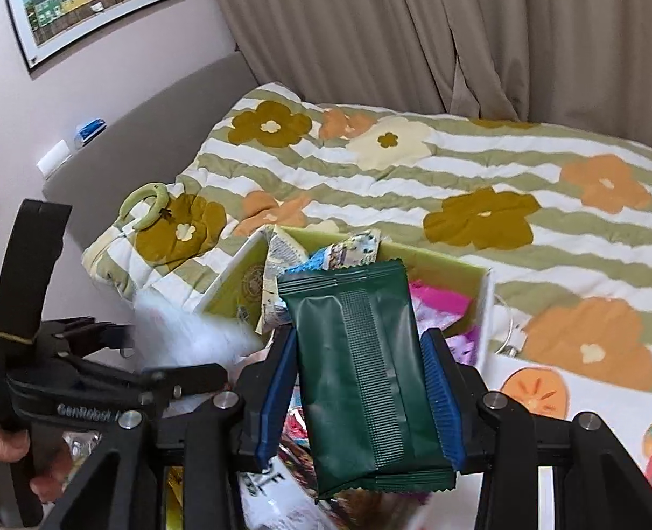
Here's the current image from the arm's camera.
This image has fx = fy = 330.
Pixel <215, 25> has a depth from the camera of 1137 millimeters.
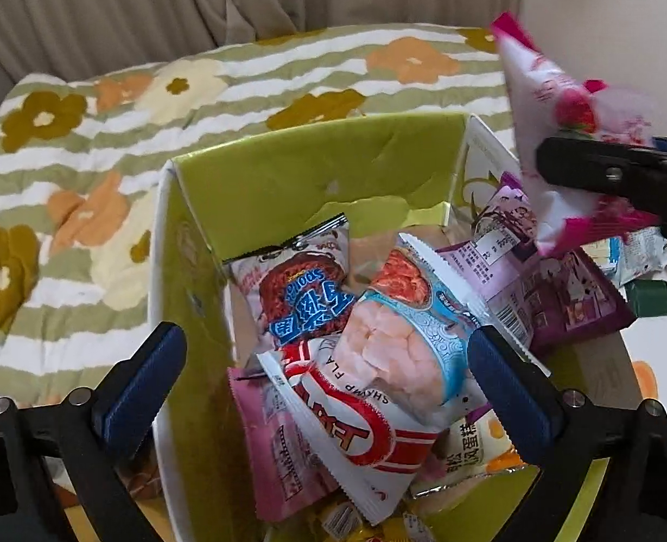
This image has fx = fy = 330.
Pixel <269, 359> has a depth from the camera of 194 millimeters.
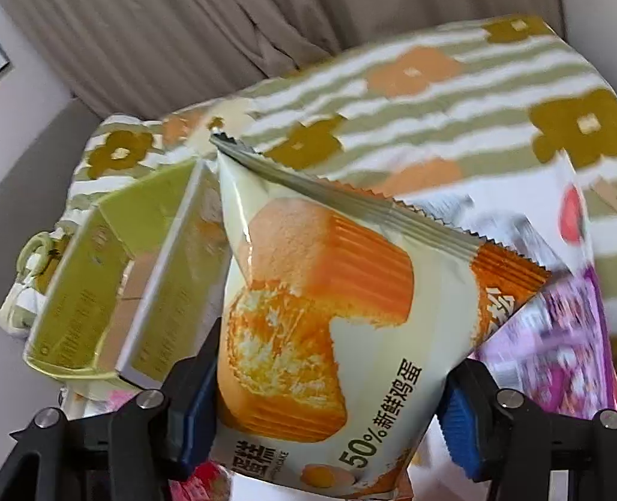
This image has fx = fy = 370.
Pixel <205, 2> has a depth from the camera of 1175 millimeters.
